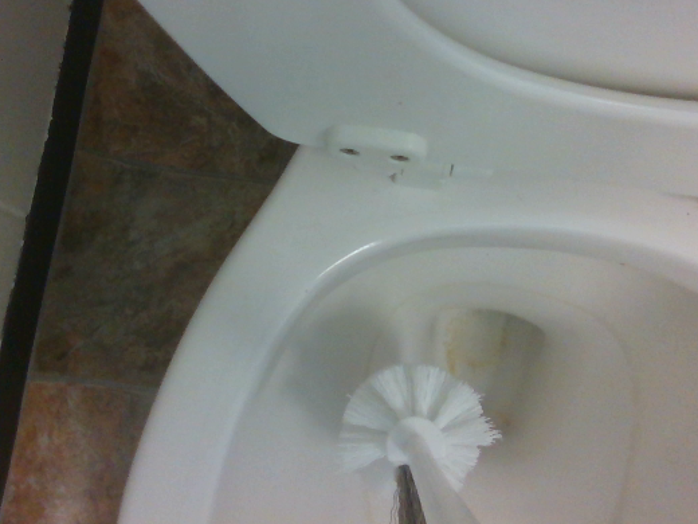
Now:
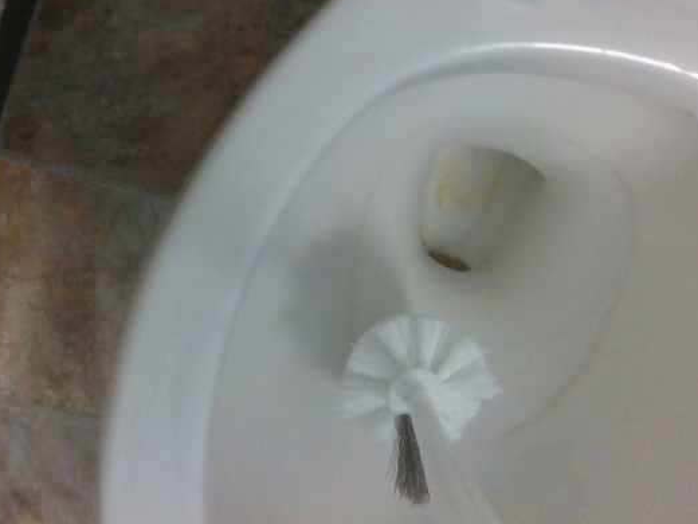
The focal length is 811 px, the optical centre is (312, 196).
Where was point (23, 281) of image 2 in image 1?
[69, 500]
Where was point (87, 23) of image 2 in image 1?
[107, 242]
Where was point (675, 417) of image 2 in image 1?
out of view
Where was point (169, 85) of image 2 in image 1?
[187, 286]
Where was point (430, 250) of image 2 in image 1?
hidden
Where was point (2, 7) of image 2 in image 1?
[21, 245]
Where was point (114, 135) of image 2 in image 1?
[141, 341]
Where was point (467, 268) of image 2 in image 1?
hidden
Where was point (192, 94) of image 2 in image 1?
hidden
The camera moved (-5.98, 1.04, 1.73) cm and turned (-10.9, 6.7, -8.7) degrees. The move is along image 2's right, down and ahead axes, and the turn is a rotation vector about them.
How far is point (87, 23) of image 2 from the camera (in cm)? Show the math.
In image 1: (107, 242)
Lens distortion: small
Corrected for the turn = (107, 242) rotated by (10.9, -6.7, 8.7) degrees = (7, 45)
Disparity in x = 7 - 87 = -80 px
Pixels from centre = 7 - 312 = -305 px
Depth = (focal length * move right - pixels from centre * move ahead) / disparity = (811 * (-5.98) - (-305) * 1.73) / (-80) = (-4849.78 - (-527.65)) / (-80) = -4322.13 / (-80) = 54.0 cm
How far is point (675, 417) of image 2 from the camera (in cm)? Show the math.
In image 1: out of view, so can't triangulate
Estimated depth ~ 41.3 cm
